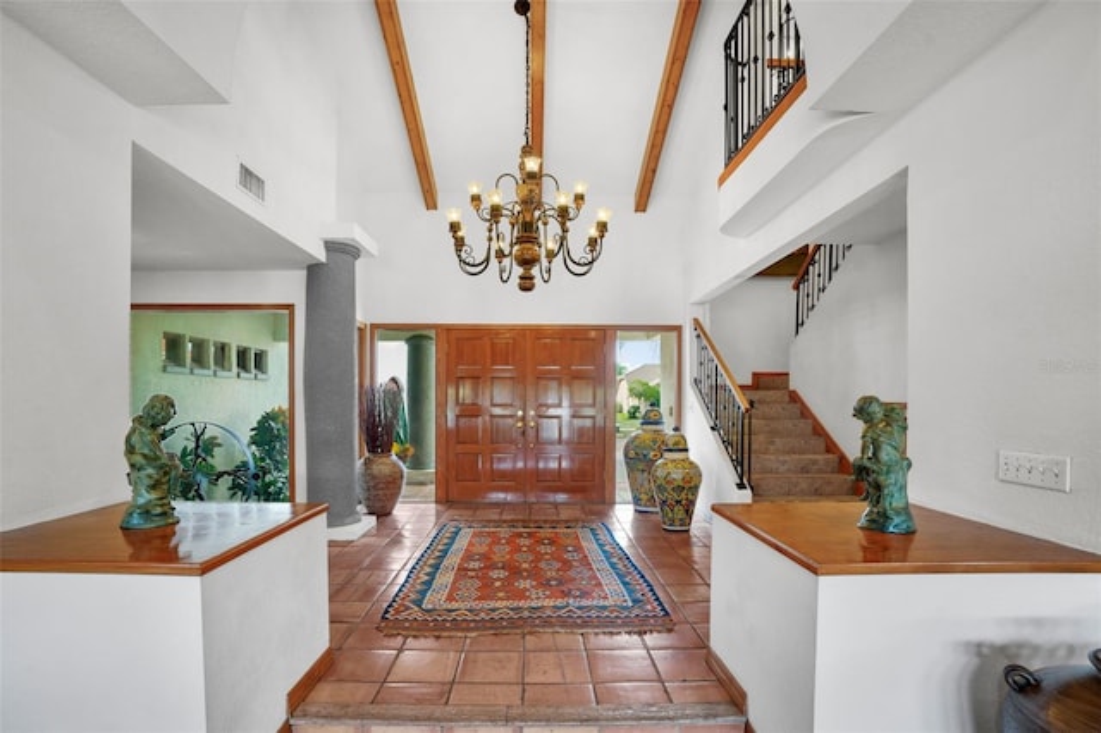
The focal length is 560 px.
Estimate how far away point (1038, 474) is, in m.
1.710
